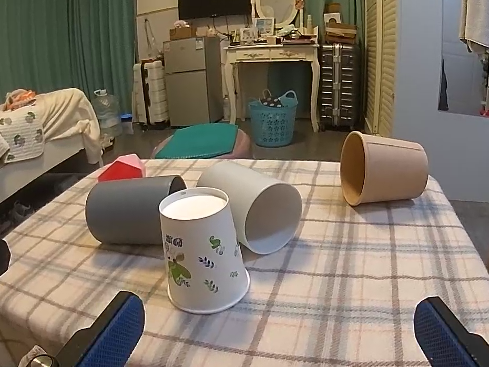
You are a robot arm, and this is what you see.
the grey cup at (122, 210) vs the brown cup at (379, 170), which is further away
brown cup

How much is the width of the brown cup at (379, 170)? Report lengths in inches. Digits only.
2.9

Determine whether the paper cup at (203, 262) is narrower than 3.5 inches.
yes

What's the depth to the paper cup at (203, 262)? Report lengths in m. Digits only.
0.224

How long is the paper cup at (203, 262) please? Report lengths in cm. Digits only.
9.9

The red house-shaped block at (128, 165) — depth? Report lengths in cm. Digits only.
37.9

